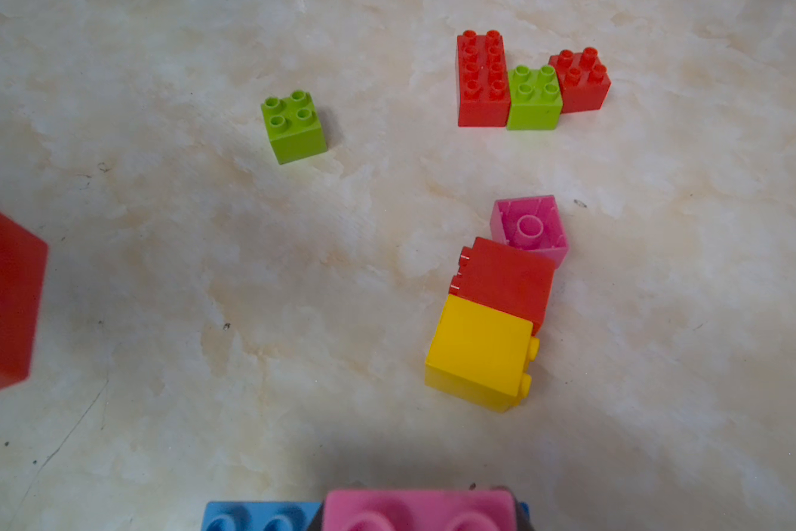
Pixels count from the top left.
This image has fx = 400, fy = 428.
* **farther one between the yellow brick at x=484, y=348 and the green brick at x=297, y=139:** The green brick
